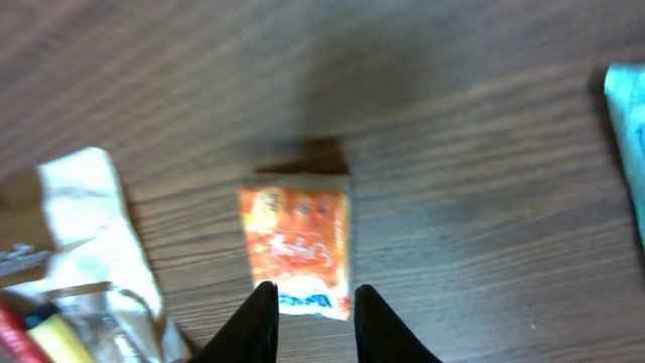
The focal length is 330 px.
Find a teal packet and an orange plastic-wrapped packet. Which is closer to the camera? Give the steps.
Teal packet: at (626, 76), depth ≈ 12.8 cm
Orange plastic-wrapped packet: at (294, 207), depth ≈ 15.1 cm
Comparison: 12.8 < 15.1
Closer: teal packet
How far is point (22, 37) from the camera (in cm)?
16.4
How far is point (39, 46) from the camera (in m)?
0.16
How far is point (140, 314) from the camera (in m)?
0.21
